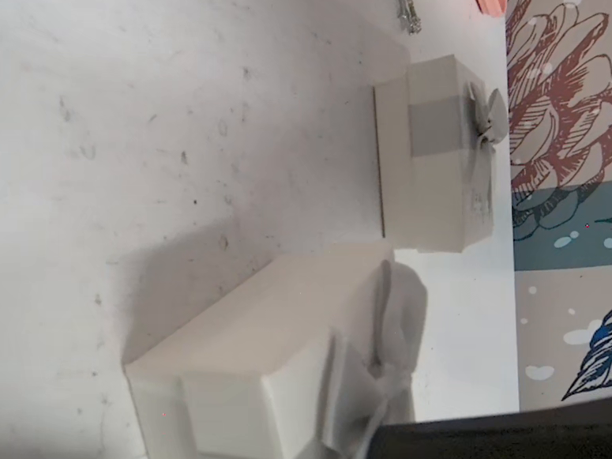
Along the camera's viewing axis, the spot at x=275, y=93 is 17 cm out.
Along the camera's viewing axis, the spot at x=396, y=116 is 26 cm out.
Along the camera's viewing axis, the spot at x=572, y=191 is 70 cm out.
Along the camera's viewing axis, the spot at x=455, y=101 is 24 cm out.
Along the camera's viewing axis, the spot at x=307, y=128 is 19 cm out.
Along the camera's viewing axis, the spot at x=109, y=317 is 10 cm out.
